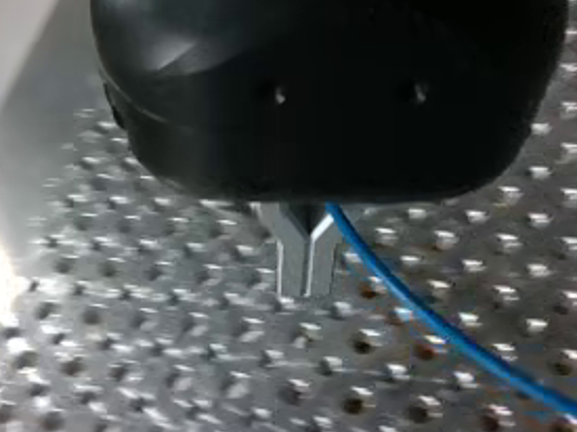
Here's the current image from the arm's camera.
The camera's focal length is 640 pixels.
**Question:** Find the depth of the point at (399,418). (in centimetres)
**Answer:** I'd estimate 19.5 centimetres.

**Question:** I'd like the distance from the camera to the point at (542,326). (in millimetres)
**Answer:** Maybe 204 millimetres.

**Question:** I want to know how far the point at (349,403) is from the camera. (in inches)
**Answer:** 7.9 inches, roughly.

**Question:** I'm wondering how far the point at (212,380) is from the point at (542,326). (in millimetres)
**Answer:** About 107 millimetres, straight-line.

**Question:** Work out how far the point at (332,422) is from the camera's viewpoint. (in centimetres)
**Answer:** Maybe 19.8 centimetres.

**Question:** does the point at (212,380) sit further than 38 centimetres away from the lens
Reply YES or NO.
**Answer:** NO

